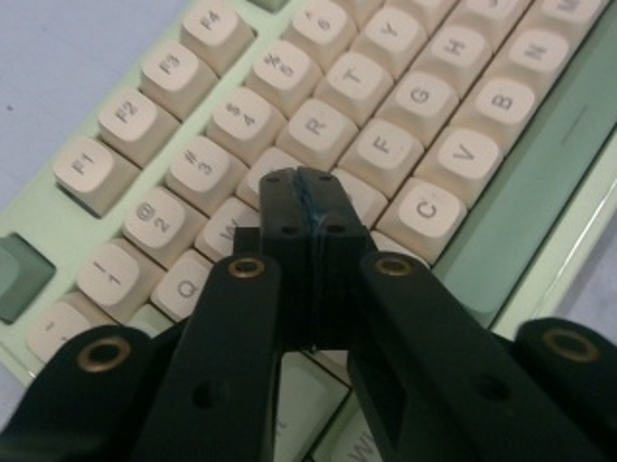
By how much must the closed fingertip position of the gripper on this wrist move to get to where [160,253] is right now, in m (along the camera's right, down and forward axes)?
(-0.035, 0.010, 0.000)

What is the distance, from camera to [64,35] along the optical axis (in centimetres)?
17.9

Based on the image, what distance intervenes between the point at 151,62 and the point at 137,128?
0.021 metres

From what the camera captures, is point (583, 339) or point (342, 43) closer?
point (583, 339)

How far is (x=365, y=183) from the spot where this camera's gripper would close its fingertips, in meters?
0.021

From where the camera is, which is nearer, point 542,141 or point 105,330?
point 105,330

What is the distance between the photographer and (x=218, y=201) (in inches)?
4.48

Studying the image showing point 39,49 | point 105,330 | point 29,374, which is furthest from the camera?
point 39,49

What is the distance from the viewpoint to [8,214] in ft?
0.387

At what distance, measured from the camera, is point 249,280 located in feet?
0.242

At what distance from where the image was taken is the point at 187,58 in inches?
4.73

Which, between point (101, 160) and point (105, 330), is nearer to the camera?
point (105, 330)

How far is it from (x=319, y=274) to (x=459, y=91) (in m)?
0.074

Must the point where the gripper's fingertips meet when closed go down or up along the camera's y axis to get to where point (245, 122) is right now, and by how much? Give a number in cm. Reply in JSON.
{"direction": "up", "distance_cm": 2.6}

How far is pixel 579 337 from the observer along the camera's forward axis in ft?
0.218

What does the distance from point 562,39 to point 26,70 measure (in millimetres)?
203

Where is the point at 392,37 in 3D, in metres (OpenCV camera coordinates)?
(0.024, -0.057, 0.125)

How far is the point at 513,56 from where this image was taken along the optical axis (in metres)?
0.121

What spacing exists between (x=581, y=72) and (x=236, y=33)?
0.319ft

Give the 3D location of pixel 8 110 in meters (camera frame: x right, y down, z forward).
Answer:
(-0.129, -0.052, 0.168)

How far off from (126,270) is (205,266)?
2.0cm

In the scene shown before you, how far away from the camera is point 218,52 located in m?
0.124

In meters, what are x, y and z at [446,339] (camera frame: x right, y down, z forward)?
(0.020, 0.016, 0.062)

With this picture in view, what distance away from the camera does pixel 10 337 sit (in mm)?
107

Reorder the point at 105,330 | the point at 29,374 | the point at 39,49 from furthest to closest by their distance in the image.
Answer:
the point at 39,49 > the point at 29,374 > the point at 105,330

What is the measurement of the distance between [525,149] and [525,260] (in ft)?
0.099

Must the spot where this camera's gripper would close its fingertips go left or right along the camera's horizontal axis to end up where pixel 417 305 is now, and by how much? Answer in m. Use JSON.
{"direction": "right", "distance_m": 0.022}
